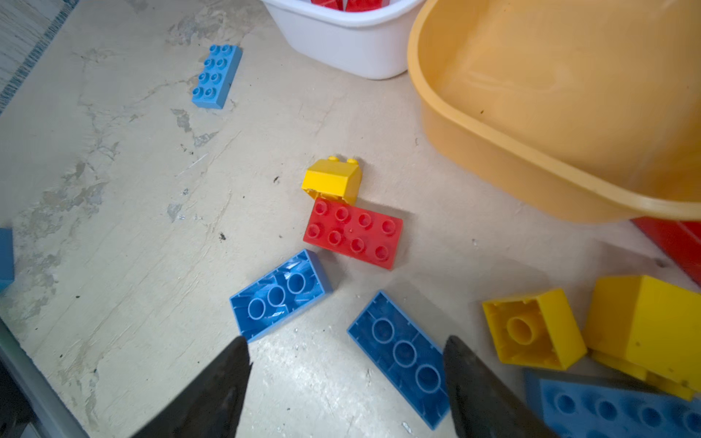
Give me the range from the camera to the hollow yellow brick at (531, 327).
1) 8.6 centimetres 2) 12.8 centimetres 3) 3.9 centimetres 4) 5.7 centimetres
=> 2
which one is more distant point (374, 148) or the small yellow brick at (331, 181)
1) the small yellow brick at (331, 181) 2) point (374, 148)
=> 2
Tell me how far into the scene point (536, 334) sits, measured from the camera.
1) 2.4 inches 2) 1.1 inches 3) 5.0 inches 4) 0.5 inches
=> 3
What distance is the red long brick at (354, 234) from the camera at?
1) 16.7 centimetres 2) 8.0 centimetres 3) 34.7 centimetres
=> 1
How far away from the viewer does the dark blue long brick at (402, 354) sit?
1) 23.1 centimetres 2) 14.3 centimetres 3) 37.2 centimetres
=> 2
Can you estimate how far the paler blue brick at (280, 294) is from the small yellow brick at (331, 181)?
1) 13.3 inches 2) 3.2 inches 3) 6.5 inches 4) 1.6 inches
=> 2
